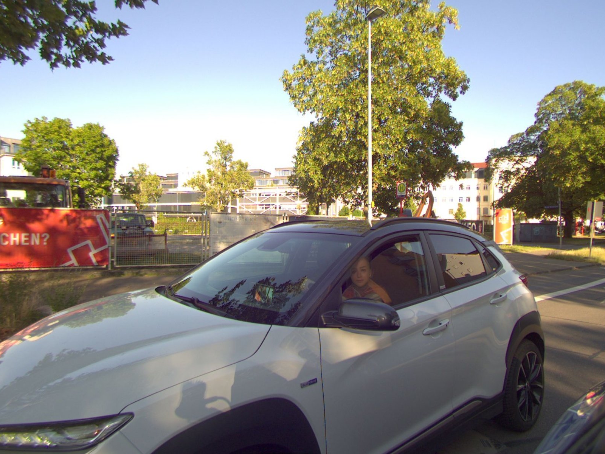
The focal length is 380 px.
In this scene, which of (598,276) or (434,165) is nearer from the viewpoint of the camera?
(598,276)

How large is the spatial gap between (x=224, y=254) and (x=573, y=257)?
21.6m

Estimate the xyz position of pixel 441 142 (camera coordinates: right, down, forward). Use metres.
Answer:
(6.02, -3.56, 16.79)

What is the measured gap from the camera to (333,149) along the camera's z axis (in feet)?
60.8

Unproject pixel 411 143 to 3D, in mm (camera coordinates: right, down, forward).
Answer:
(4540, -3369, 16061)

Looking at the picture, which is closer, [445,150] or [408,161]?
[408,161]

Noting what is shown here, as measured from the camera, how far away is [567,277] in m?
12.5

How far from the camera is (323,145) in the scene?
17033 millimetres

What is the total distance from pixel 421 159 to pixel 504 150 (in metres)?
26.7

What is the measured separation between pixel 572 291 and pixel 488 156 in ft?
118

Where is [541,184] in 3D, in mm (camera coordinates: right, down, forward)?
(23435, -4025, 38602)

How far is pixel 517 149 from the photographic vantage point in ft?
132

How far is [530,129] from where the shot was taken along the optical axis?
3977 cm

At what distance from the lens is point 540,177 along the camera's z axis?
40.0m

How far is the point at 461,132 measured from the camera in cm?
1590

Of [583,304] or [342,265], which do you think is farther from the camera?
[583,304]

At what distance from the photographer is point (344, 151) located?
63.1 feet

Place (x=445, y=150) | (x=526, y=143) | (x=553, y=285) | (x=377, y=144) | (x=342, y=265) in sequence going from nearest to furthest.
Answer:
(x=342, y=265) → (x=553, y=285) → (x=445, y=150) → (x=377, y=144) → (x=526, y=143)

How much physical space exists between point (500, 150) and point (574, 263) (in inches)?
1162

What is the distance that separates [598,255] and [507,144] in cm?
2522

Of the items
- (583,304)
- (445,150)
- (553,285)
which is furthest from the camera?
(445,150)

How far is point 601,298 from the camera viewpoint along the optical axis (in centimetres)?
881

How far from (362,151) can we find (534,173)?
98.5 ft
